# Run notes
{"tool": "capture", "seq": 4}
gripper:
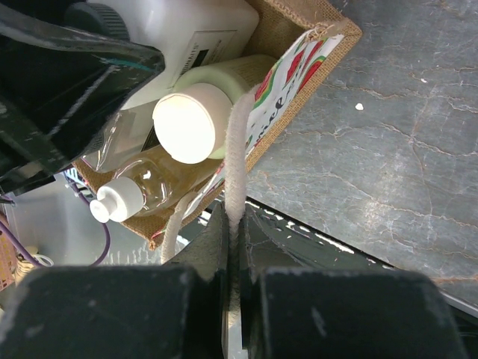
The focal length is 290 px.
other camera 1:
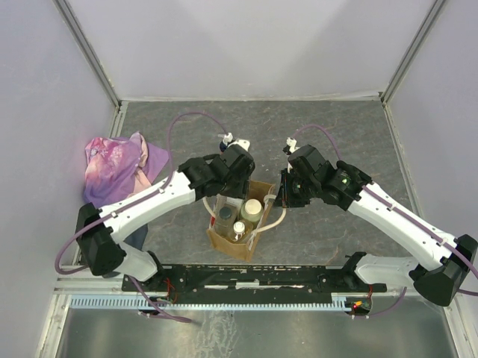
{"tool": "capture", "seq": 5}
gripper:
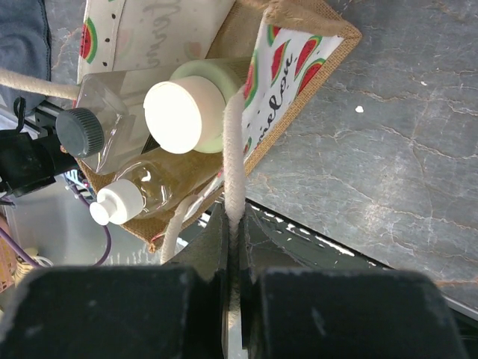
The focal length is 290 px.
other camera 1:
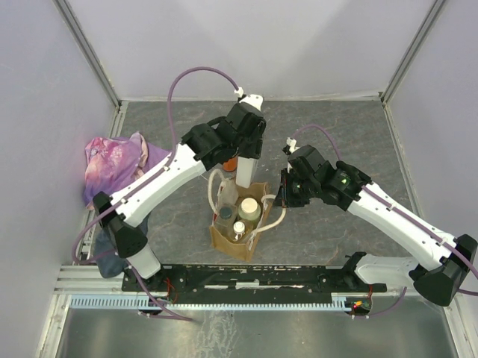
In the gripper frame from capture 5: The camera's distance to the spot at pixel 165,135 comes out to 19 cm.
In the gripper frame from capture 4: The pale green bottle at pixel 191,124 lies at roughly 18 cm from the camera.
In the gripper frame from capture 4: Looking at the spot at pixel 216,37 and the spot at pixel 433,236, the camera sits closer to the spot at pixel 216,37.
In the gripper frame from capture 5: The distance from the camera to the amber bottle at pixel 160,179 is 22 cm.
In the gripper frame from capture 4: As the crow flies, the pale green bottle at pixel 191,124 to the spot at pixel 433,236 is 27 cm.
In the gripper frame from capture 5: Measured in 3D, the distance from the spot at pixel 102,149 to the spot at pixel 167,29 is 13 cm.
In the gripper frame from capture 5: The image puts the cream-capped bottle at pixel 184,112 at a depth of 18 cm.
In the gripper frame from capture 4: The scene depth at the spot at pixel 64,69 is 12 cm.
